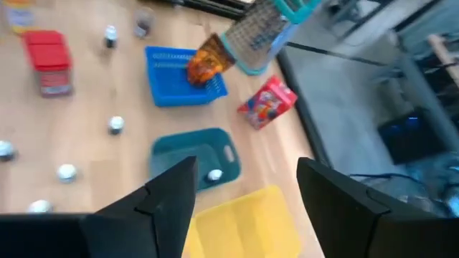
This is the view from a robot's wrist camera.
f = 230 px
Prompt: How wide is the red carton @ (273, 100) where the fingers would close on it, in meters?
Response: 0.069

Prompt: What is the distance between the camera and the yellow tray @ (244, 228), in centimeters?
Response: 44.6

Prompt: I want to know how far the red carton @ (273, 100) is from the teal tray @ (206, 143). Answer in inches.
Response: 6.6

